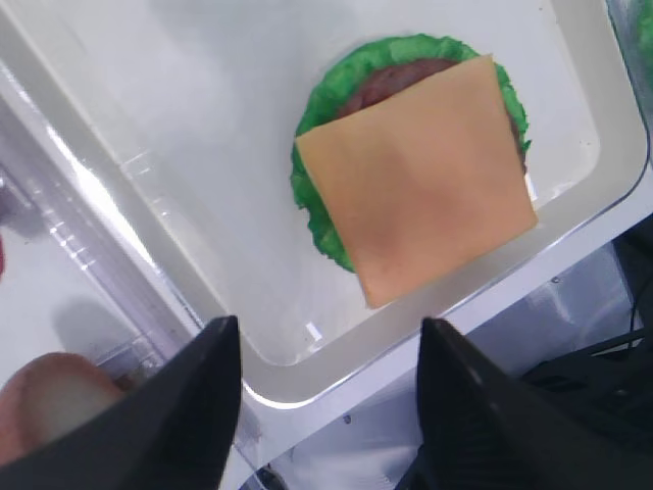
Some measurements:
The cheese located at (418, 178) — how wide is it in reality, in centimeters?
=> about 8.4 cm
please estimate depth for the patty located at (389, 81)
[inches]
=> about 8.1 in
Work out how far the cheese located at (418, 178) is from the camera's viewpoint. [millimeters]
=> about 209 mm
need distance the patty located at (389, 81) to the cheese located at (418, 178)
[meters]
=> about 0.041 m
